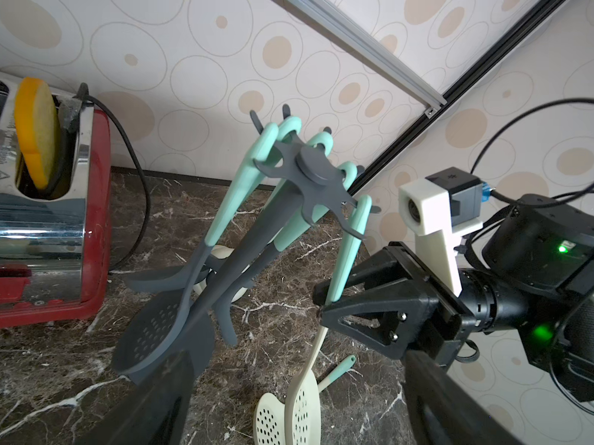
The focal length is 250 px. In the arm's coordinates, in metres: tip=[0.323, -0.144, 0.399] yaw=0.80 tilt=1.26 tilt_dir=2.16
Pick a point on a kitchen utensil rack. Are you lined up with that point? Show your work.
Kitchen utensil rack: pixel (309, 169)
Going straight down, the gripper lands at: (141, 432)
Error right in the picture ≈ 0.007 m
Error up in the picture ≈ 0.111 m
Picture right, in the arm's axes = (cos(yaw), sin(yaw)) = (cos(0.80), sin(0.80)) = (0.697, 0.717)
Picture up, in the arm's axes = (-sin(yaw), cos(yaw)) = (-0.717, 0.697)
Move = error right · picture right + error up · picture up = 0.007 · (0.697, 0.717) + 0.111 · (-0.717, 0.697) = (-0.075, 0.082) m
Target = tip + move = (0.323, -0.144) + (-0.075, 0.082) = (0.248, -0.062) m
Length of the move = √((-0.075)² + 0.082²) = 0.111 m
Lined up (within 0.02 m)? 0.111 ≥ 0.02, so no
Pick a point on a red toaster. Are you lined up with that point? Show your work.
Red toaster: pixel (16, 231)
Going straight down, the gripper lands at: (141, 432)
Error right in the picture ≈ -0.183 m
Error up in the picture ≈ 0.126 m
Picture right, in the arm's axes = (cos(yaw), sin(yaw)) = (cos(0.80), sin(0.80)) = (0.697, 0.717)
Picture up, in the arm's axes = (-sin(yaw), cos(yaw)) = (-0.717, 0.697)
Move = error right · picture right + error up · picture up = -0.183 · (0.697, 0.717) + 0.126 · (-0.717, 0.697) = (-0.218, -0.043) m
Target = tip + move = (0.323, -0.144) + (-0.218, -0.043) = (0.105, -0.187) m
Length of the move = √((-0.218)² + (-0.043)²) = 0.222 m
Lined up (within 0.02 m)? 0.222 ≥ 0.02, so no
